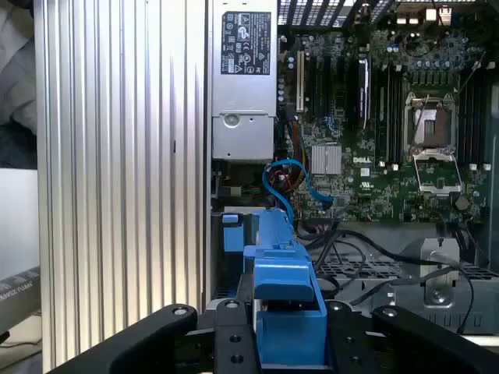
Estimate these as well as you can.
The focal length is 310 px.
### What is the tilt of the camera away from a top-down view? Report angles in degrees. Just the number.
1

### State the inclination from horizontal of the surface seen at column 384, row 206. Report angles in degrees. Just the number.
4

